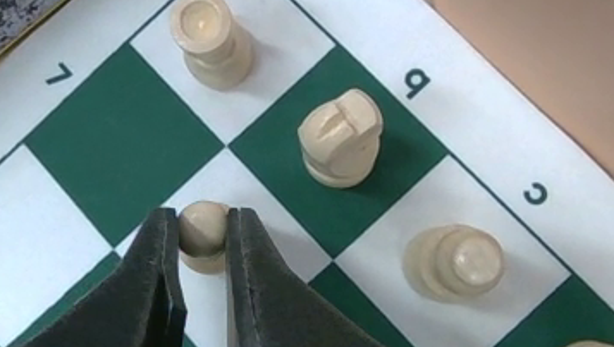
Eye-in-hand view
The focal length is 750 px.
1. Tell me the distance between the camera and the spot at pixel 153,18. Say it as you would aloud.
Eighteen centimetres
2. Now find how far the spot at pixel 485,208 is from the spot at pixel 257,150. Say it as you would aloud.
Five centimetres
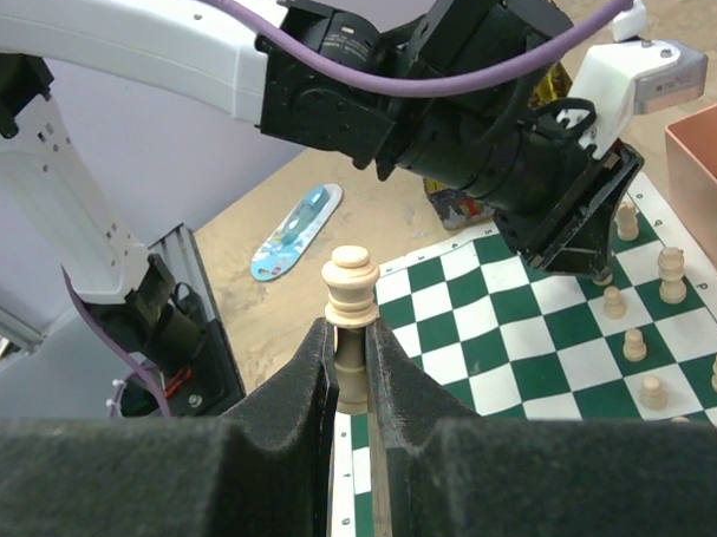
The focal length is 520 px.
3. Tell me the distance between the camera and the spot at pixel 239,223. Say it as you would aloud.
Seventy-seven centimetres
4. Now find how far the spot at pixel 219,226 is from the spot at pixel 243,7. Say it as you would aloud.
Fifty-four centimetres
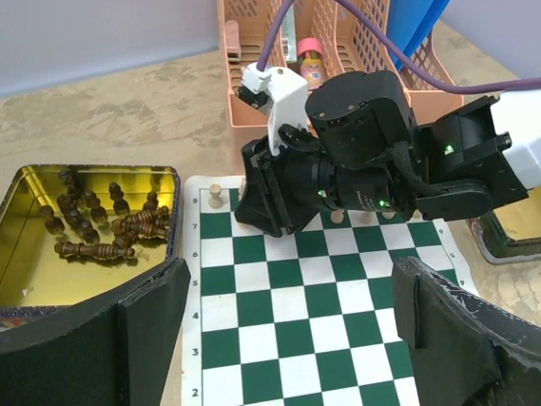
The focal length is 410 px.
5. Tell me the distance between the camera and the spot at pixel 305,187. Say it as you would aloud.
Thirty-seven centimetres
6. Now find how far the spot at pixel 483,230 is from the spot at pixel 363,29. Say it as you would aloud.
Forty-one centimetres
